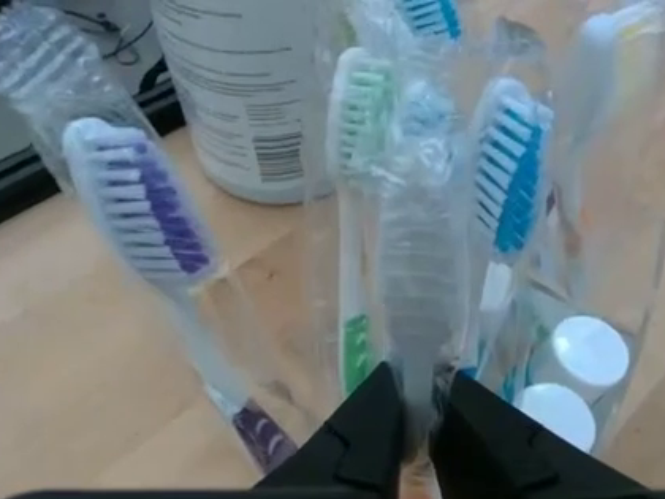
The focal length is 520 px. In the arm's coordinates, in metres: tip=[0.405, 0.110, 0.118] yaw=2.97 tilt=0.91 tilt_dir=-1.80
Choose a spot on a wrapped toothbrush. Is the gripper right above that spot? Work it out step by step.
Wrapped toothbrush: pixel (417, 271)
Spot straight below the gripper: (410, 379)
Offset right in the picture ≈ -0.002 m
Offset up in the picture ≈ 0.008 m
Picture right, in the arm's axes = (cos(yaw), sin(yaw)) = (cos(2.97), sin(2.97)) = (-0.985, 0.171)
Picture up, in the arm's axes = (-sin(yaw), cos(yaw)) = (-0.171, -0.985)
Move = offset right × picture right + offset up × picture up = -0.002 × (-0.985, 0.171) + 0.008 × (-0.171, -0.985) = (0.001, -0.008) m
New position = tip + move = (0.405, 0.110) + (0.001, -0.008) = (0.406, 0.102) m
Length of the move = √(0.001² + (-0.008)²) = 0.008 m
Lined up (within 0.02 m)? 0.008 < 0.02, so yes
